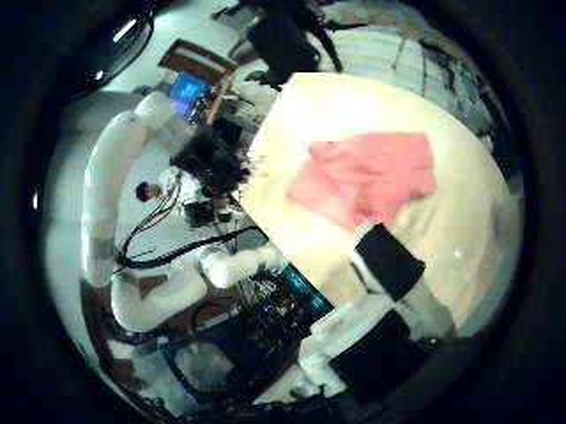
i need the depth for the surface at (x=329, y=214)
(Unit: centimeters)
39

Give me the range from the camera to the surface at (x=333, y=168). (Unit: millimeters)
331

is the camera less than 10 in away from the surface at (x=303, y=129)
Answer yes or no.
no

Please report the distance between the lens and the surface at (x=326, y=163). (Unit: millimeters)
336

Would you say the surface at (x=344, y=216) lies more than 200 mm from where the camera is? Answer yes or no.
yes

